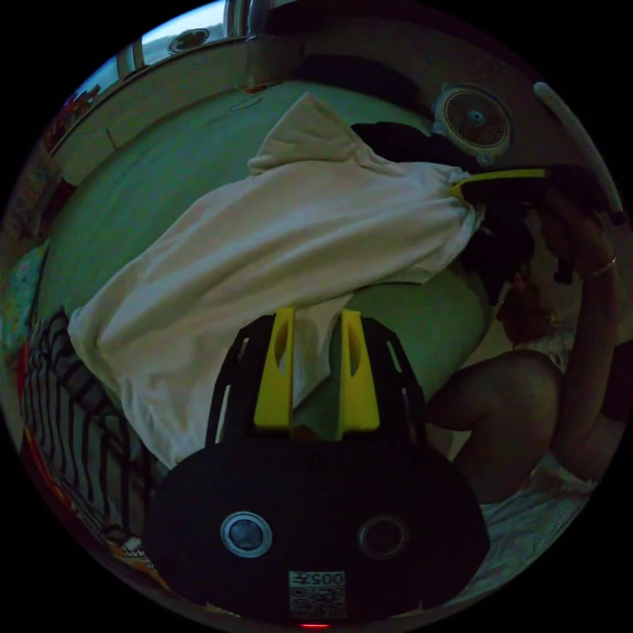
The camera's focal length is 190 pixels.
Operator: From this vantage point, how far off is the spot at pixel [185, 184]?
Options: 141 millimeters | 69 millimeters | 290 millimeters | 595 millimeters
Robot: 290 millimeters
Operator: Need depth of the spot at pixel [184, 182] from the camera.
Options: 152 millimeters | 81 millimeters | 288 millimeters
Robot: 288 millimeters
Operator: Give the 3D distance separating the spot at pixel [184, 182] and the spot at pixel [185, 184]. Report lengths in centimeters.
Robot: 1.2 centimeters
